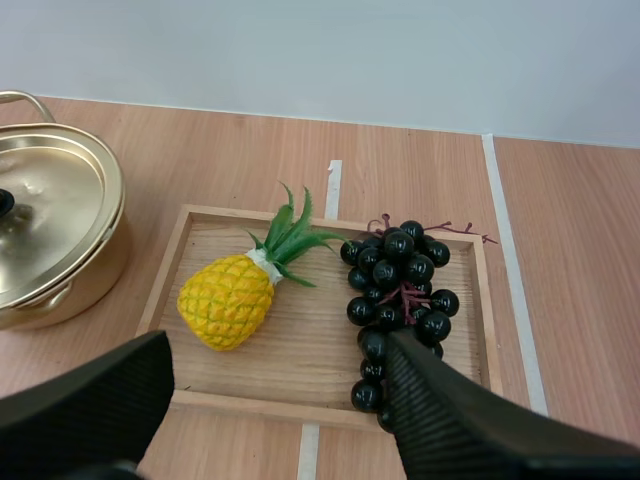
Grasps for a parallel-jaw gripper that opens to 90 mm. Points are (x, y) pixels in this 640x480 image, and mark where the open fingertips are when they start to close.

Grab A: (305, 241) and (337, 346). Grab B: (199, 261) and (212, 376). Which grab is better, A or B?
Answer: B

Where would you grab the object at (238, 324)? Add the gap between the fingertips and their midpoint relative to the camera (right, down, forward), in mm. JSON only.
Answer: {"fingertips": [[235, 239], [291, 300]], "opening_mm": 70, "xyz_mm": [-46, 19, 297]}

